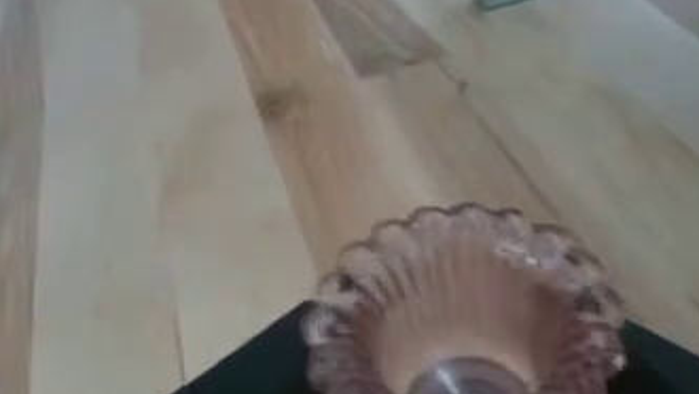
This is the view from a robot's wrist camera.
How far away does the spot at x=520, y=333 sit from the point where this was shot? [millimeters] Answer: 88
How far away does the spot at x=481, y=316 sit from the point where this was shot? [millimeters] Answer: 91
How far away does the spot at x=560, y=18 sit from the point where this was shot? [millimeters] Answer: 294
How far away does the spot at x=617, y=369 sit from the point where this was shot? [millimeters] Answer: 80
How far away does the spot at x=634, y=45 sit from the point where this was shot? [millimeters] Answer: 270
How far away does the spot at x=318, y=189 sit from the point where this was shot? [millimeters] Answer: 238
